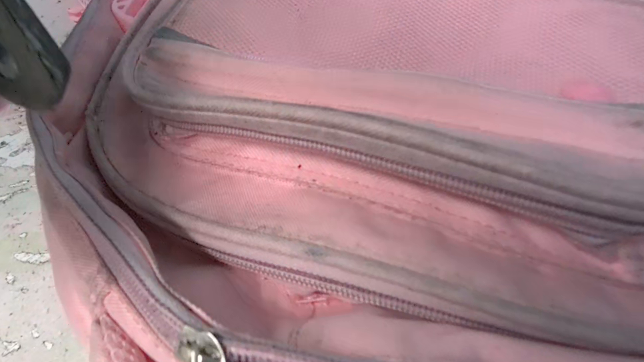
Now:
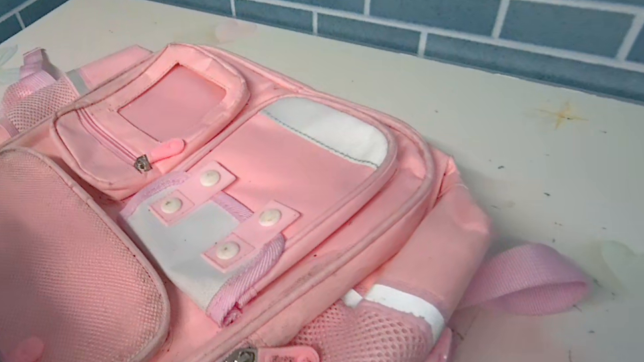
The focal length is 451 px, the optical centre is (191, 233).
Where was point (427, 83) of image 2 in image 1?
out of view
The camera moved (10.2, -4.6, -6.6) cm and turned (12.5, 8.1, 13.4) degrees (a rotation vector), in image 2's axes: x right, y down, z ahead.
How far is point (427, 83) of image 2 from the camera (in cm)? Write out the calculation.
Match in image 1: out of view, so can't triangulate
Depth ≈ 41.0 cm
